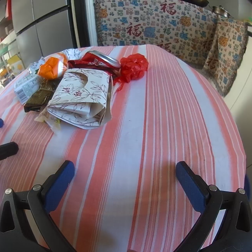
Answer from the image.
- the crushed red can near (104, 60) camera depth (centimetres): 15.5
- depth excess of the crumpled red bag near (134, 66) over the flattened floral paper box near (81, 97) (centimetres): 7.6
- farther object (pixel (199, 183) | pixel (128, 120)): pixel (128, 120)
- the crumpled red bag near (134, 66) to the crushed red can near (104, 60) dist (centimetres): 5.4
